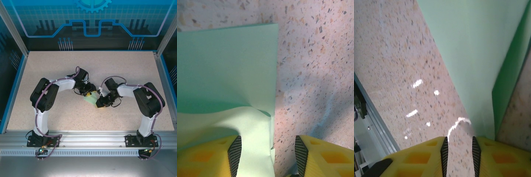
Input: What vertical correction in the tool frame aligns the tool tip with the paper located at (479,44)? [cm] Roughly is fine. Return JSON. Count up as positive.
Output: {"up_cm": 6}
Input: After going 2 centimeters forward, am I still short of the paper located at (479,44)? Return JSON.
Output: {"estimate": false}
